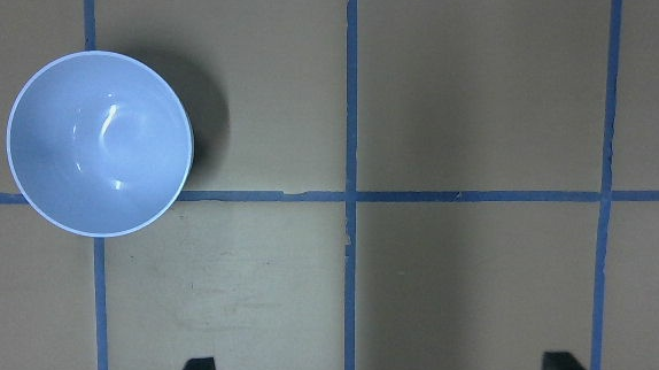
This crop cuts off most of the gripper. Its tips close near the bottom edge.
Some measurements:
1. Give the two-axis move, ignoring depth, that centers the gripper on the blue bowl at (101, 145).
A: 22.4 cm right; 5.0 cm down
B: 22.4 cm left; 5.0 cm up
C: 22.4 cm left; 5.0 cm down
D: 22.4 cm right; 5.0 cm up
B: 22.4 cm left; 5.0 cm up
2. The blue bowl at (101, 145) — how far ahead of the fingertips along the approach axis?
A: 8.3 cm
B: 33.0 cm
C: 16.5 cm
B: 33.0 cm
